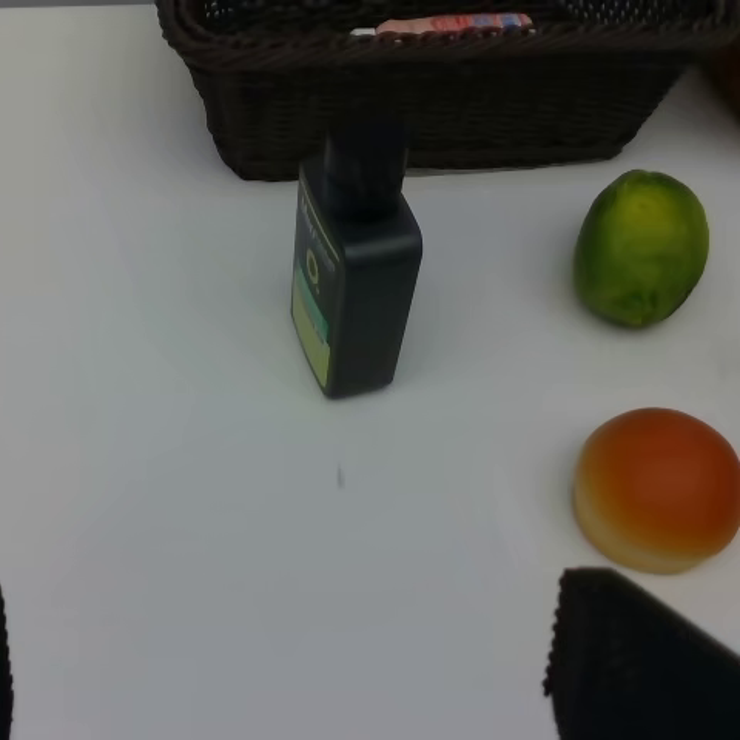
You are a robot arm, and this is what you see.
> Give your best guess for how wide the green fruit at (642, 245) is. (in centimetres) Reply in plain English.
To fit around the green fruit at (642, 245), the fingers should spread 6 cm.
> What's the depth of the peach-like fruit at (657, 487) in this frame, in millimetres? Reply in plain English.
In this image, the depth of the peach-like fruit at (657, 487) is roughly 353 mm.
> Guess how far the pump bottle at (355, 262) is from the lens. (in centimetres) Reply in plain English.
The depth of the pump bottle at (355, 262) is 35 cm.
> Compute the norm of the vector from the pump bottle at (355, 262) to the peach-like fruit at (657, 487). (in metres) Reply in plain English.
The estimated distance from the peach-like fruit at (657, 487) to the pump bottle at (355, 262) is 0.14 m.
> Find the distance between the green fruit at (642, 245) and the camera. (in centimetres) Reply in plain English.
Seen from the camera, the green fruit at (642, 245) lies at a depth of 43 cm.
